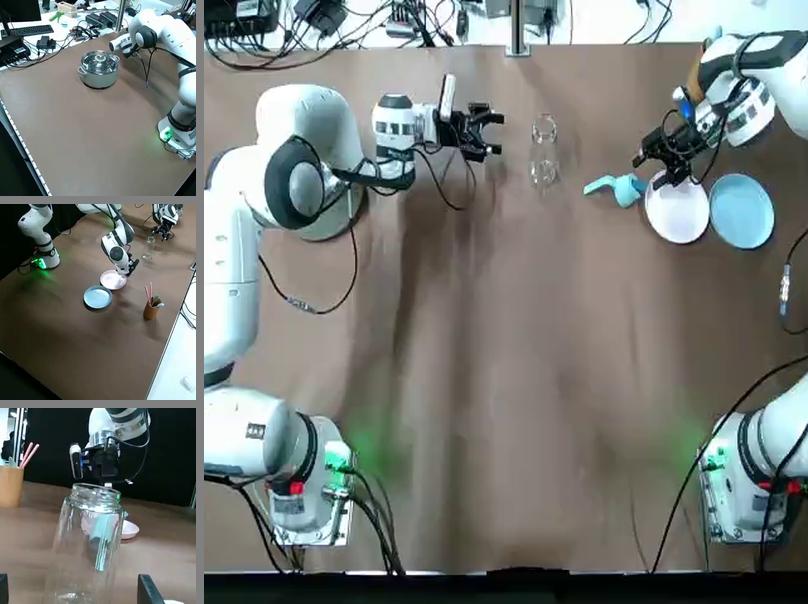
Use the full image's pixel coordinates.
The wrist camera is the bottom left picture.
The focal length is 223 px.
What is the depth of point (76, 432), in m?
1.322
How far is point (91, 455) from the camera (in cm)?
66.9
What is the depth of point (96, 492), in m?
0.246
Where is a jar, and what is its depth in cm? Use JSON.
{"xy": [85, 588], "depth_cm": 25.5}
